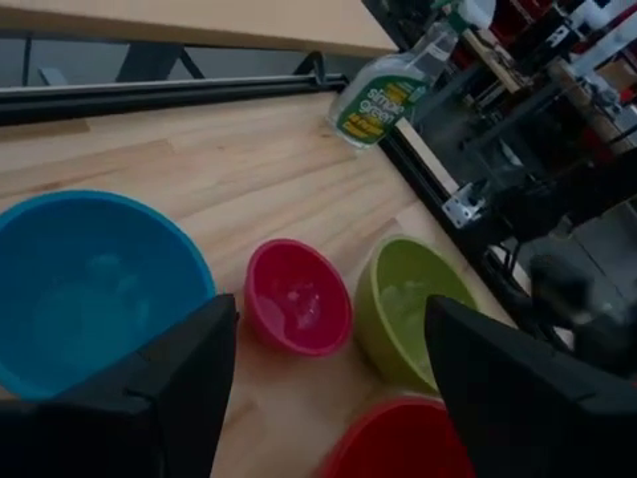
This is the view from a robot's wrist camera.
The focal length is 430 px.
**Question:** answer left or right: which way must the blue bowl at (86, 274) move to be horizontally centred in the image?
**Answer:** right

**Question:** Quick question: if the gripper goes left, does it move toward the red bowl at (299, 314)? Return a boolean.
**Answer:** True

